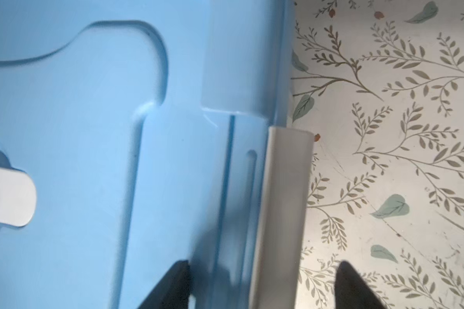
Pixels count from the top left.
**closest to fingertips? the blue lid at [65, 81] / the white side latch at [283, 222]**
The white side latch.

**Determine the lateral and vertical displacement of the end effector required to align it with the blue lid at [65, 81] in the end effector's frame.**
Left: 8.8 cm; up: 5.1 cm.

